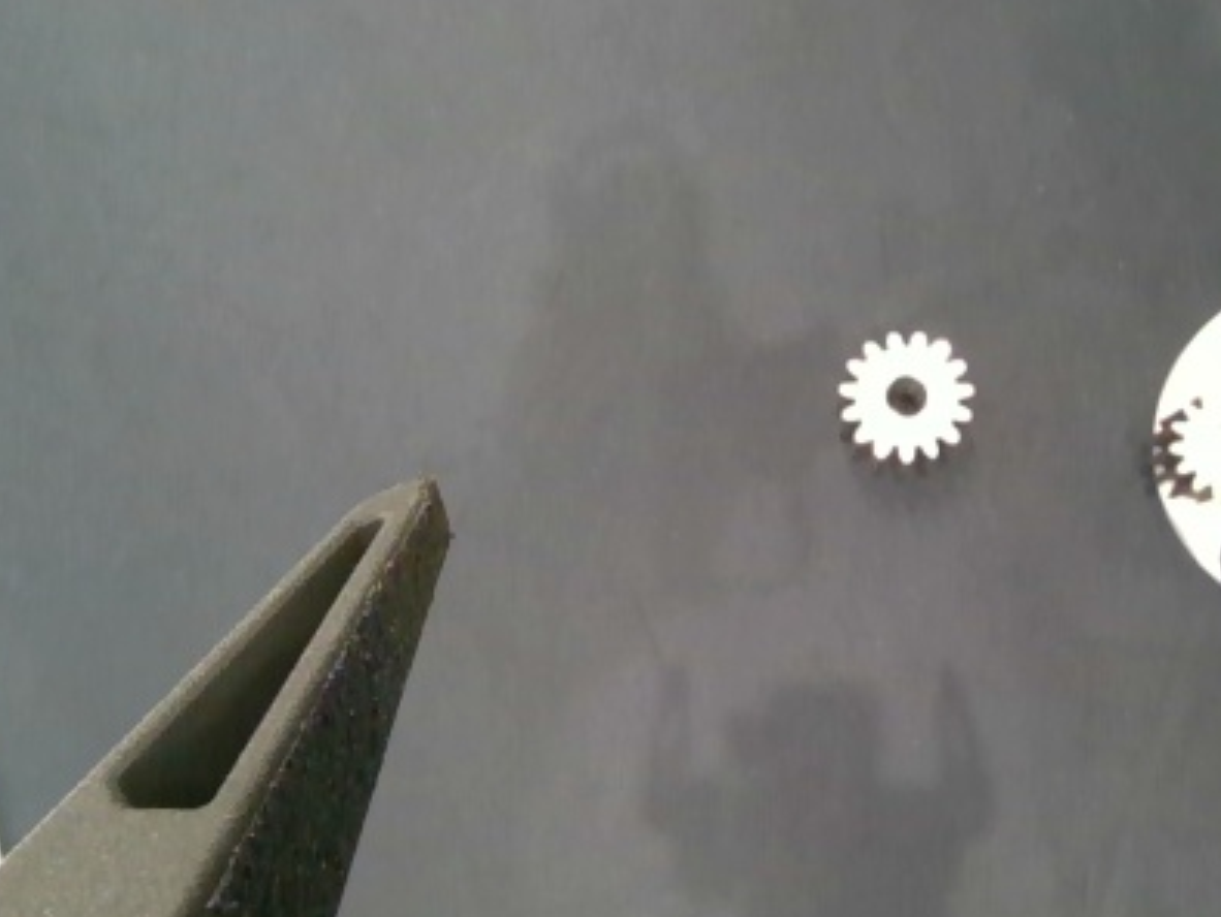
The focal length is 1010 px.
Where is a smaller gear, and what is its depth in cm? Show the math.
Pixel: (909, 394)
Endpoints: (844, 398), (968, 398)
Size in pixels = 968 - 844 = 124 px
Actual size: about 4.9 cm
Distance = focal length * actual size / size in pixels = 1010 * 4.9 / 124 = 39.9 cm
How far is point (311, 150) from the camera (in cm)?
42.2
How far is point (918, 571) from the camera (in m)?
0.404
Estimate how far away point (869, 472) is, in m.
0.408
